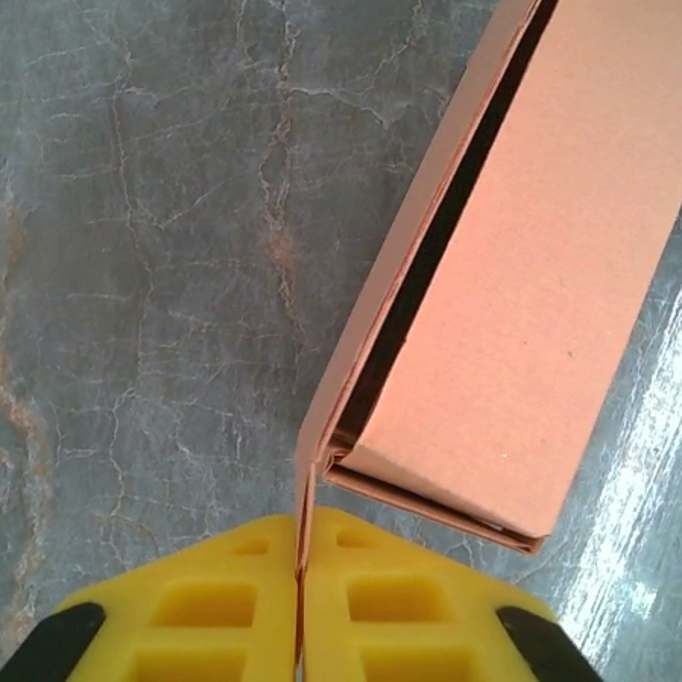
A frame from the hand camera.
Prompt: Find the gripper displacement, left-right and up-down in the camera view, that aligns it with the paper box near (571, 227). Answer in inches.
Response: Right by 2.0 inches / up by 1.6 inches

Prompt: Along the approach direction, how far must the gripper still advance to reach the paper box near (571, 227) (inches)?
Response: ~1.5 inches

